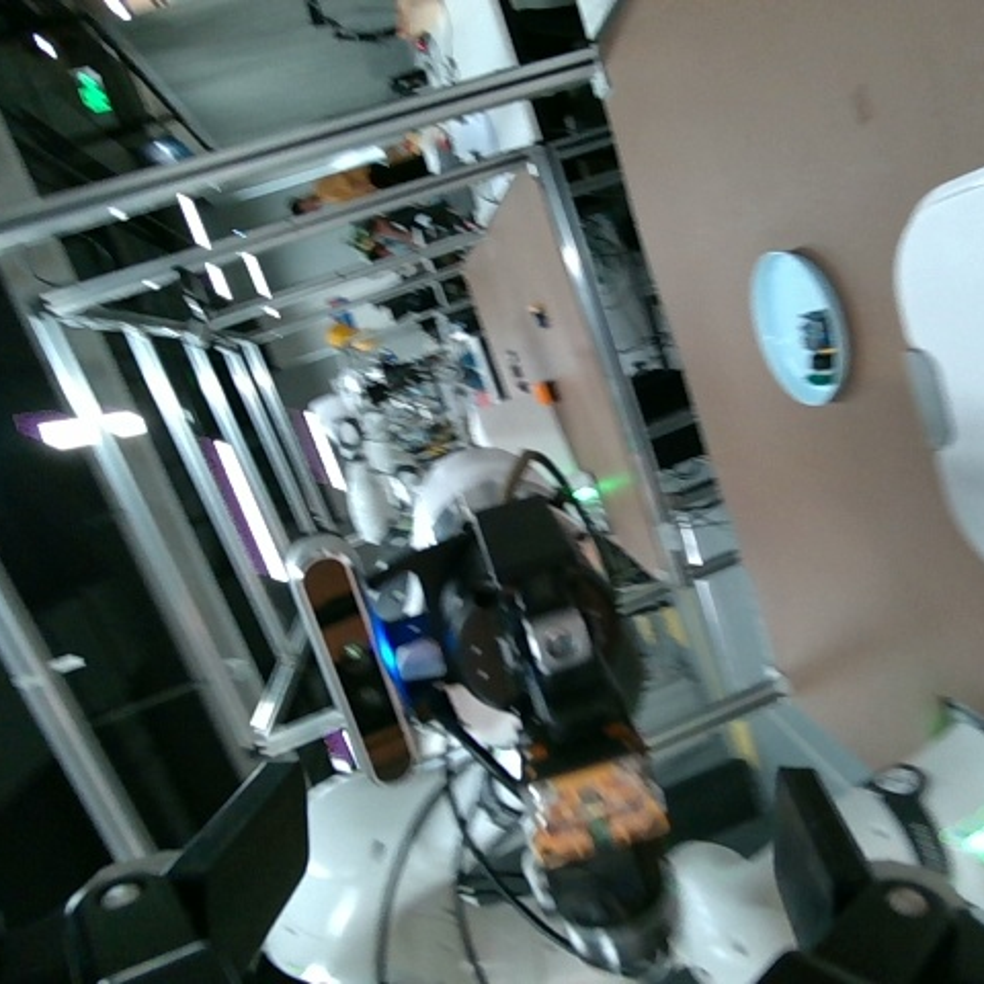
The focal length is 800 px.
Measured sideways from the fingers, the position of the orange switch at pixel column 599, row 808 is 0.012 meters to the right.
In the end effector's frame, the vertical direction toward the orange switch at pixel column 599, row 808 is down.
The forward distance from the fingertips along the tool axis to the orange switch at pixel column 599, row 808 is 0.075 meters.
